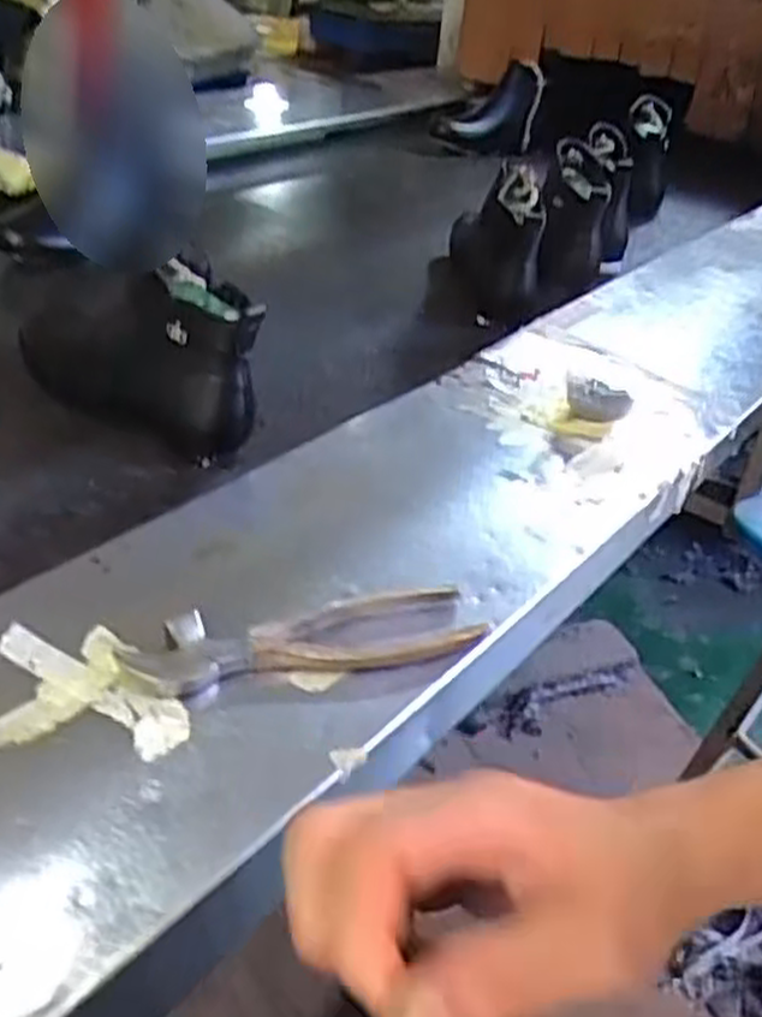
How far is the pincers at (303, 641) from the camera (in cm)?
51.1
